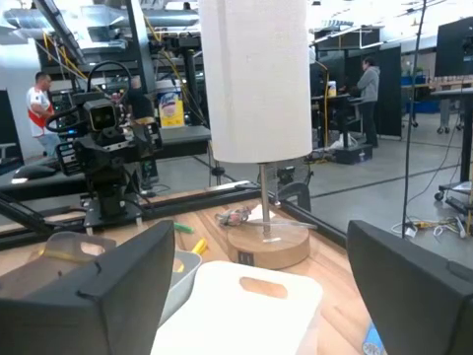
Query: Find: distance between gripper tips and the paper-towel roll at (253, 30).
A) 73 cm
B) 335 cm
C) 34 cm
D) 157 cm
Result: C
